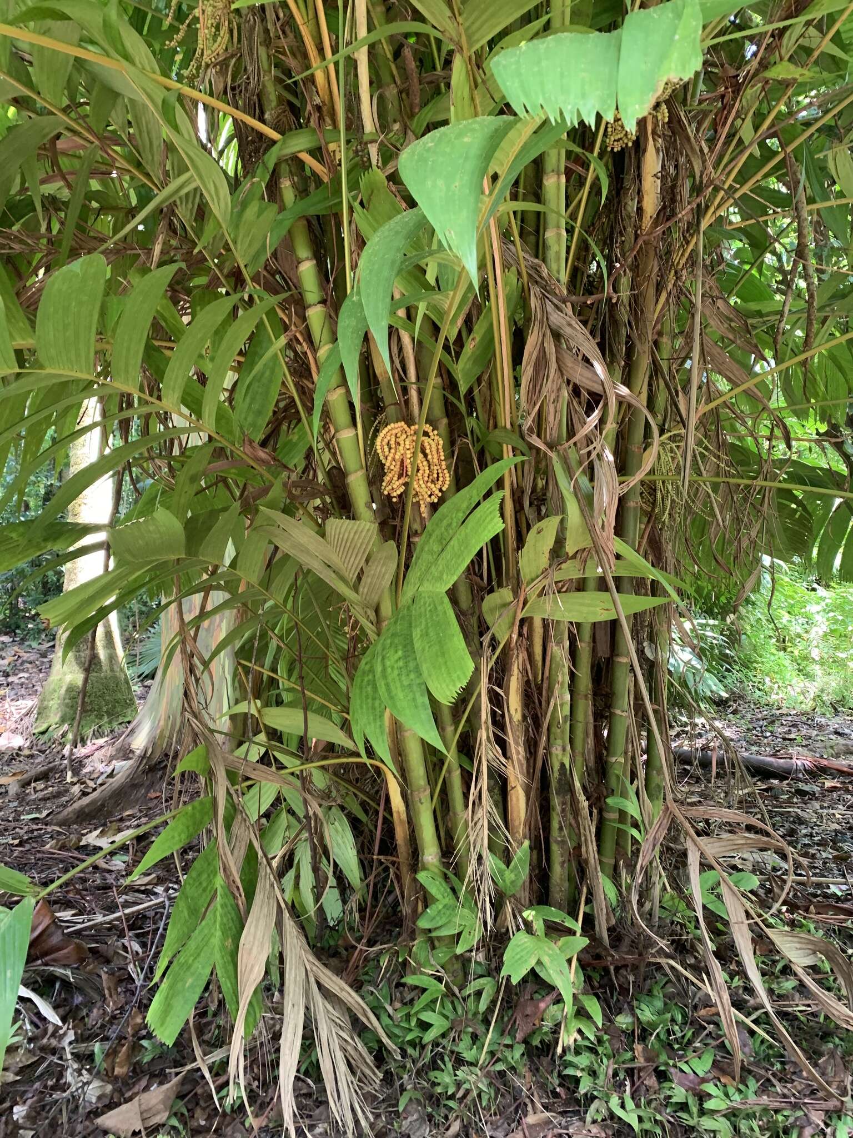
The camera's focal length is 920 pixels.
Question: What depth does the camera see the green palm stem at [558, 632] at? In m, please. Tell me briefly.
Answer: It's about 1.93 metres away.

